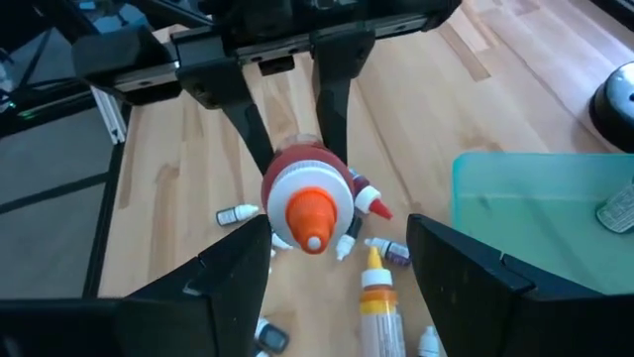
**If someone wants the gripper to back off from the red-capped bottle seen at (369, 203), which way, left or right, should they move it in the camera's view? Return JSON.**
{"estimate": "left"}

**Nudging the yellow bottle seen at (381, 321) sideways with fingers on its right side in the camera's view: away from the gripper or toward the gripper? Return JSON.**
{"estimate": "toward the gripper"}

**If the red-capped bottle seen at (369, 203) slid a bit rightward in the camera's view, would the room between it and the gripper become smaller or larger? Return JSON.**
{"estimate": "larger"}

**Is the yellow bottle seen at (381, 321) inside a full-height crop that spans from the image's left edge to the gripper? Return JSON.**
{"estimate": "no"}

